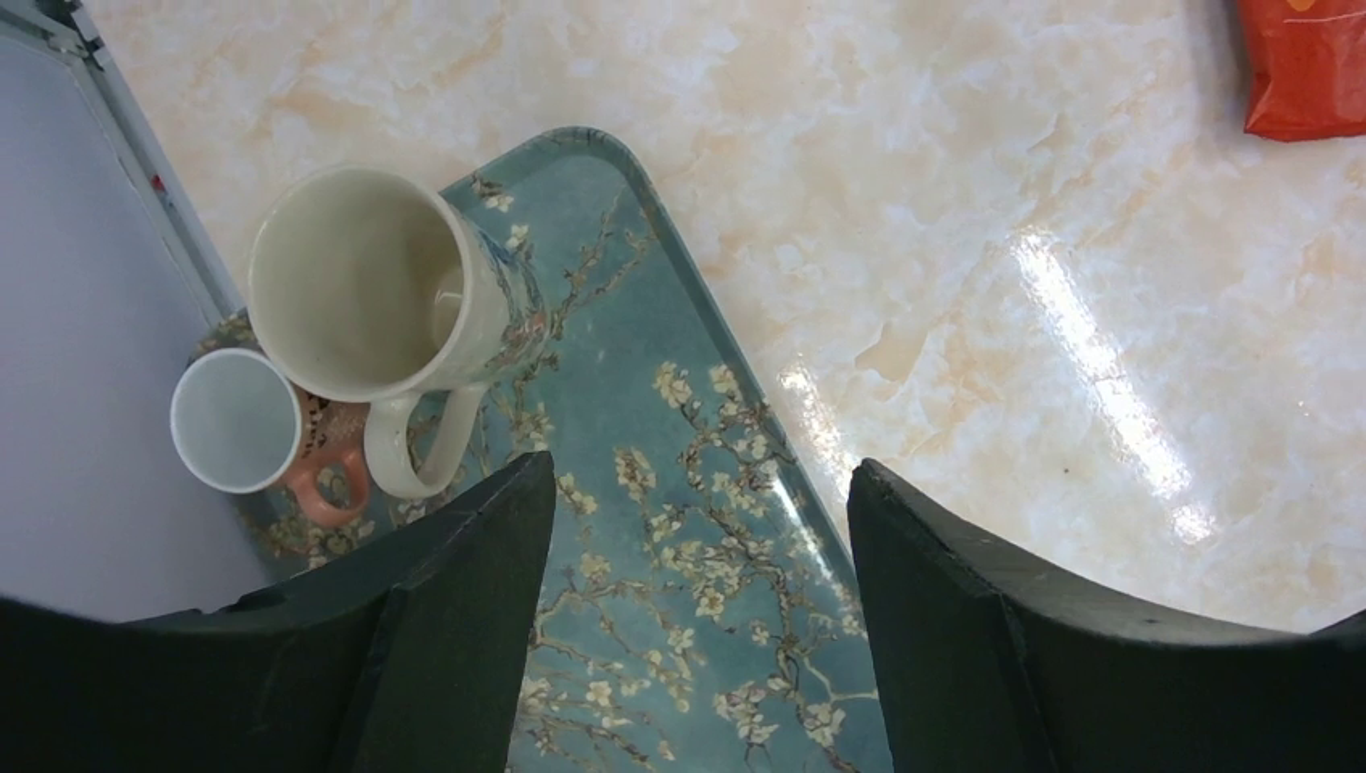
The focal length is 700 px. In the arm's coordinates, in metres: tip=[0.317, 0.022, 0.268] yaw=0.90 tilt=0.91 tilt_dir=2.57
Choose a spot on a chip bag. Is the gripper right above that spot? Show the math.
Chip bag: pixel (1307, 33)
Spot straight below the gripper: (749, 435)
Gap right in the image ≈ 0.278 m
Gap up in the image ≈ 0.204 m
Image right, in the arm's axes = (cos(yaw), sin(yaw)) = (cos(0.90), sin(0.90)) = (0.622, 0.783)
Image up, in the arm's axes = (-sin(yaw), cos(yaw)) = (-0.783, 0.622)
Move = gap right × image right + gap up × image up = 0.278 × (0.622, 0.783) + 0.204 × (-0.783, 0.622) = (0.013, 0.345) m
Goal = tip + move = (0.317, 0.022) + (0.013, 0.345) = (0.330, 0.367) m
Length of the move = √(0.013² + 0.345²) = 0.345 m
Lined up (within 0.02 m)? 0.345 ≥ 0.02, so no
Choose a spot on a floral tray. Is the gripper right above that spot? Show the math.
Floral tray: pixel (699, 661)
Spot straight below the gripper: (749, 435)
Gap right in the image ≈ -0.027 m
Gap up in the image ≈ -0.129 m
Image right, in the arm's axes = (cos(yaw), sin(yaw)) = (cos(0.90), sin(0.90)) = (0.622, 0.783)
Image up, in the arm's axes = (-sin(yaw), cos(yaw)) = (-0.783, 0.622)
Move = gap right × image right + gap up × image up = -0.027 × (0.622, 0.783) + (-0.129) × (-0.783, 0.622) = (0.084, -0.101) m
Goal = tip + move = (0.317, 0.022) + (0.084, -0.101) = (0.401, -0.079) m
Length of the move = √(0.084² + (-0.101)²) = 0.131 m
Lined up (within 0.02 m)? 0.131 ≥ 0.02, so no
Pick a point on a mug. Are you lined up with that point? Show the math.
Mug: pixel (395, 298)
Spot straight below the gripper: (749, 435)
Gap right in the image ≈ -0.180 m
Gap up in the image ≈ 0.071 m
Image right, in the arm's axes = (cos(yaw), sin(yaw)) = (cos(0.90), sin(0.90)) = (0.622, 0.783)
Image up, in the arm's axes = (-sin(yaw), cos(yaw)) = (-0.783, 0.622)
Move = gap right × image right + gap up × image up = -0.180 × (0.622, 0.783) + 0.071 × (-0.783, 0.622) = (-0.168, -0.097) m
Goal = tip + move = (0.317, 0.022) + (-0.168, -0.097) = (0.149, -0.075) m
Length of the move = √((-0.168)² + (-0.097)²) = 0.194 m
Lined up (within 0.02 m)? 0.194 ≥ 0.02, so no
